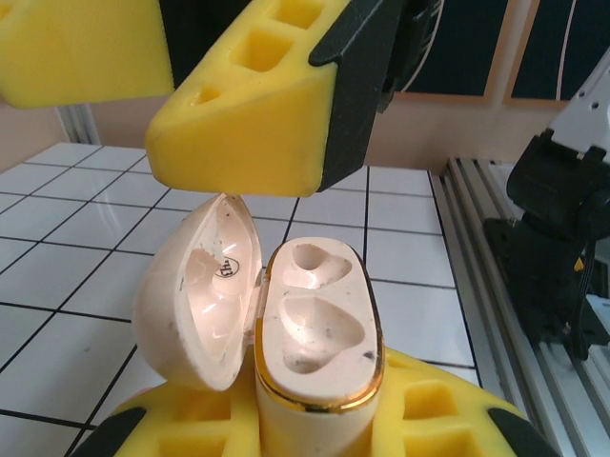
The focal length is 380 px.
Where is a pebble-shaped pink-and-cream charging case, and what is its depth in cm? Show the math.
Location: (337, 359)
Edge pixels: (143, 277), (380, 382)
Size in the image = sqrt((380 - 143)**2 + (382 - 277)**2) = 259 px
Actual size ~ 4.0 cm
Distance = focal length * actual size / size in the image = 380 * 4.0 / 259 = 5.9 cm
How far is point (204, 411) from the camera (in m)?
0.067
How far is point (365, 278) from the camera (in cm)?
8.4
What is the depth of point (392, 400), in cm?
6.4
